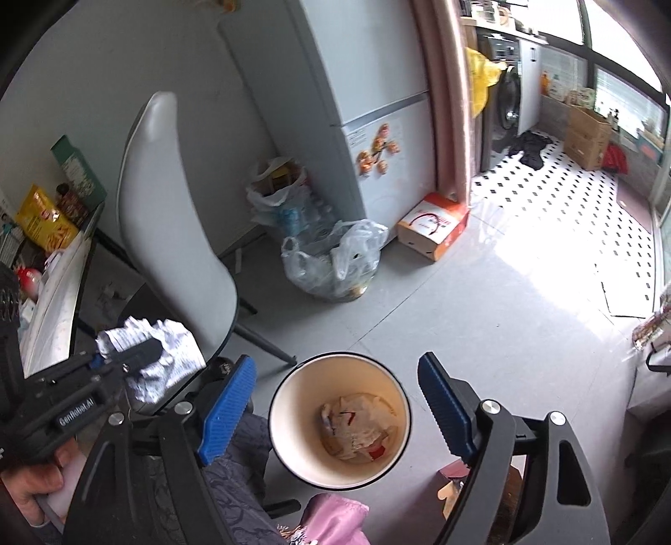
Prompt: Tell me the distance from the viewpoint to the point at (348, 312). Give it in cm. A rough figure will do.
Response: Its depth is about 95 cm.

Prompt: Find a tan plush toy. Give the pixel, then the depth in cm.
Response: I can't answer that: there isn't a tan plush toy in the photo.

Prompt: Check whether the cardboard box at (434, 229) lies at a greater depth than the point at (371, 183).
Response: Yes.

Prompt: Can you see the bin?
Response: Yes.

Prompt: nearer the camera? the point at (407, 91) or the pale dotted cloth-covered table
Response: I don't see any pale dotted cloth-covered table in this image.

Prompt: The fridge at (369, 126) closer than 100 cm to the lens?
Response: Yes.

